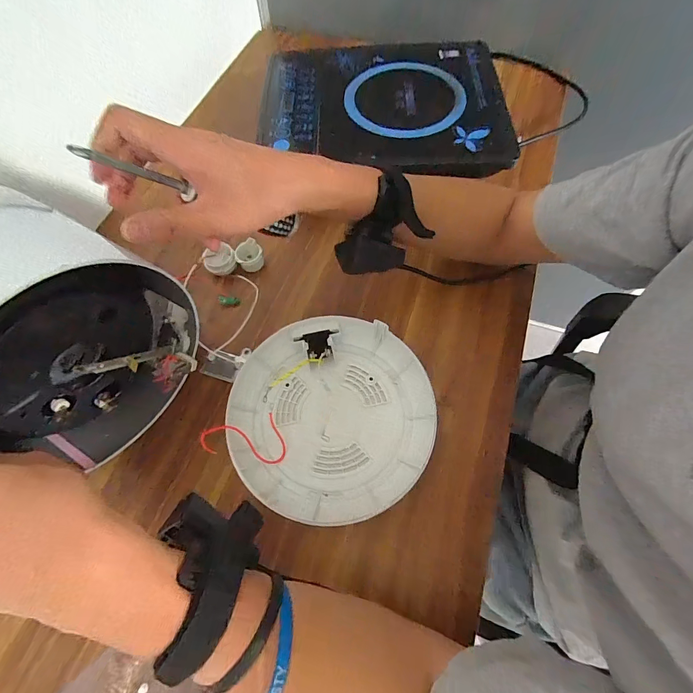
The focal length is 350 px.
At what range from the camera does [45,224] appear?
0.288m

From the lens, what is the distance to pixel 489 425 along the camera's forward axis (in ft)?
1.225

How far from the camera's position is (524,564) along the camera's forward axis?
42.6cm

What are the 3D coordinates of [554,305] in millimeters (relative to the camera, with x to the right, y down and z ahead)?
(671, -134, 1143)

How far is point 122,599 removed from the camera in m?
0.177

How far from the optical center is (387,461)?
0.352m

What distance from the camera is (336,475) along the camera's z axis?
349 millimetres

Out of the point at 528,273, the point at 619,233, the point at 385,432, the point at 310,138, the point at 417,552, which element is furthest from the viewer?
the point at 310,138

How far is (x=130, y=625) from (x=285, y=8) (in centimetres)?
112.3

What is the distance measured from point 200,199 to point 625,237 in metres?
0.324

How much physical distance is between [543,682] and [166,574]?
0.223 metres

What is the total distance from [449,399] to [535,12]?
2.100 feet

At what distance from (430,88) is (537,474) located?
56.8 cm

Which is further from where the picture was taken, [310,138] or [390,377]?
[310,138]

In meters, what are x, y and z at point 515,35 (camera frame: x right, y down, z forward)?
(0.289, -0.534, 0.606)

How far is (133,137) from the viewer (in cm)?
24.2

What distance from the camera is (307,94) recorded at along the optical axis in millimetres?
518

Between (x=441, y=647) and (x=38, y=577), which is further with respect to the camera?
(x=441, y=647)

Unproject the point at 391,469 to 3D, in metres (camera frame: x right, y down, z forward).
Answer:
(0.044, 0.121, 0.348)

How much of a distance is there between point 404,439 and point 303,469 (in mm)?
106

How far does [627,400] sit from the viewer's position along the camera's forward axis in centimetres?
28.9

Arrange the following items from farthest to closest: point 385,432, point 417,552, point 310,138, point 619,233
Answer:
point 310,138 → point 385,432 → point 417,552 → point 619,233

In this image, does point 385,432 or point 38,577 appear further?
point 385,432
